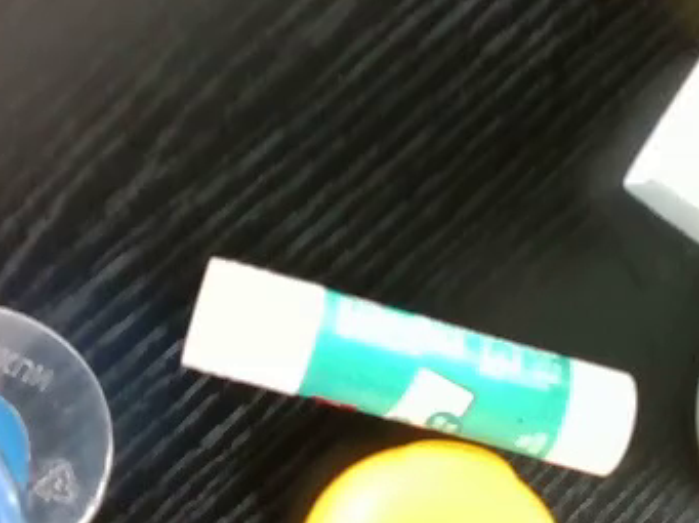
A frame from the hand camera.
Prompt: How far is point (417,107) from me, looking through this camera? In centimetres, please. Round it. Return JSON.
Response: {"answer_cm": 25}

Prompt: Point (140,388) and point (417,107): distance? In centimetres, please. Round it. Return JSON.
Response: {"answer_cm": 8}

Prompt: Give me the range from the camera to point (109,390). In centimetres, please. Round it. Return JSON.
Response: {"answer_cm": 24}

Prompt: Is the separation between point (656,460) and the camera under 60 cm? Return JSON.
Response: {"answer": true}

Prompt: Checking: how far is point (175,509) from my camera right now? In centimetres, please. Round it. Return JSON.
Response: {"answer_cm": 24}

